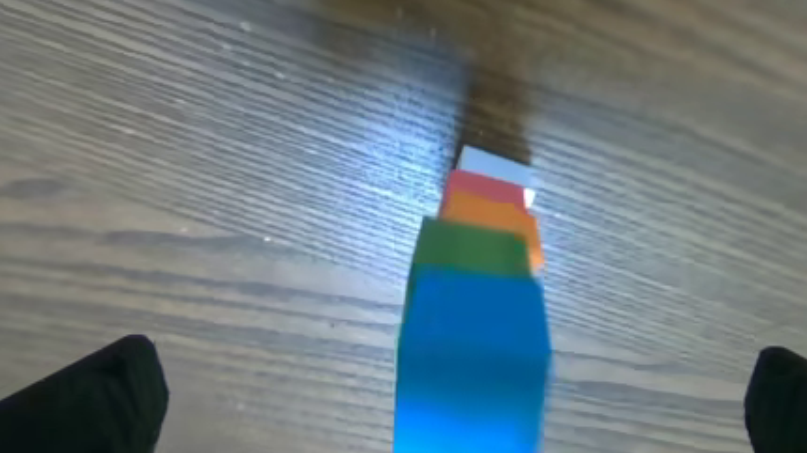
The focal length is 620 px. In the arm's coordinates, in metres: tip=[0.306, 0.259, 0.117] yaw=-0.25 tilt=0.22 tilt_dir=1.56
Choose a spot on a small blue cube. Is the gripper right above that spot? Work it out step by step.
Small blue cube: at (473, 352)
Going straight down, the gripper lands at: (460, 316)
Error right in the image ≈ 0.003 m
Error up in the image ≈ -0.003 m
Image right, in the arm's axes = (cos(yaw), sin(yaw)) = (cos(-0.25), sin(-0.25)) = (0.969, -0.247)
Image up, in the arm's axes = (-sin(yaw), cos(yaw)) = (0.247, 0.969)
Move = error right * image right + error up * image up = 0.003 * (0.969, -0.247) + (-0.003) * (0.247, 0.969) = (0.002, -0.004) m
Target = tip + move = (0.306, 0.259) + (0.002, -0.004) = (0.308, 0.255) m
Distance to move = sqrt(0.002^2 + (-0.004)^2) = 0.004 m
Lined up (within 0.02 m)? 0.004 < 0.02, so yes
